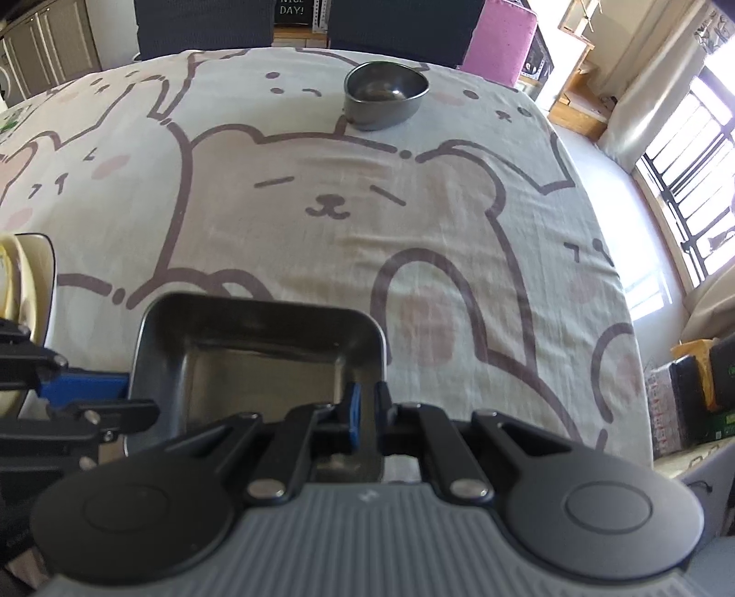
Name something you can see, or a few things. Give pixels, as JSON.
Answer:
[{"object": "round steel bowl", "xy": [386, 96]}]

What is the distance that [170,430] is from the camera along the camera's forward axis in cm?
16.2

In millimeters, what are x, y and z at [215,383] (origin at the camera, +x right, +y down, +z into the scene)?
(-85, 40, 177)

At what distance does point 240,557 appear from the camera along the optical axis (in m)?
0.04

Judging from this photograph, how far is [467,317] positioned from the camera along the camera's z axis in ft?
0.83

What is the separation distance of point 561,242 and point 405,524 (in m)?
0.34

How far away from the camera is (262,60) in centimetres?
37.5

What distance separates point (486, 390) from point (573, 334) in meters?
0.11

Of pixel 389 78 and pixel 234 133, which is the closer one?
pixel 234 133

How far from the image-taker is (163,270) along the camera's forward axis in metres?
0.23

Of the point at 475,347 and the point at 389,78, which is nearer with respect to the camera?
the point at 475,347

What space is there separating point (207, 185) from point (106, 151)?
0.17m

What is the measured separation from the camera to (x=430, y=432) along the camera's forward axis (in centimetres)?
8.0

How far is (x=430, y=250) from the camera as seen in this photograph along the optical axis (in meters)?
0.27

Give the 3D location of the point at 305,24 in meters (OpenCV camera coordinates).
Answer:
(-0.352, -1.636, 1.408)

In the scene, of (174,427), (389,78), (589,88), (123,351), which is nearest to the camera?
(174,427)

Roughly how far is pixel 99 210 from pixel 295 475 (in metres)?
0.33

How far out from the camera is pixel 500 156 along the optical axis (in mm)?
347
